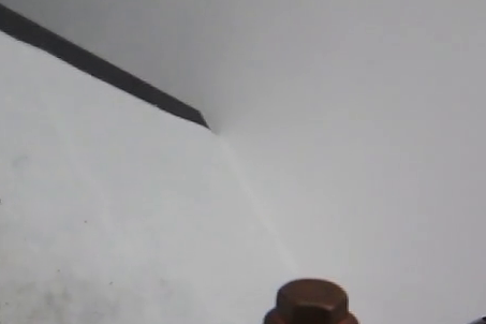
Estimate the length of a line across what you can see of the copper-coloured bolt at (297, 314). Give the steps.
Actual size ~ 1.8 cm
Edges: (268, 314), (350, 314)
Size in pixels = 350 - 268 = 82 px
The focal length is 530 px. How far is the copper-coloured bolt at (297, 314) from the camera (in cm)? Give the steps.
Depth = focal length * actual size / size in pixels = 530 * 1.8 / 82 = 11.6 cm
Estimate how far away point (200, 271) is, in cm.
56.0
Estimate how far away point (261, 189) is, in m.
0.85
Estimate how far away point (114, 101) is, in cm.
64.3
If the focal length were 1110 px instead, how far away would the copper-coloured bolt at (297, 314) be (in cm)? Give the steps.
Depth = focal length * actual size / size in pixels = 1110 * 1.8 / 82 = 24.4 cm
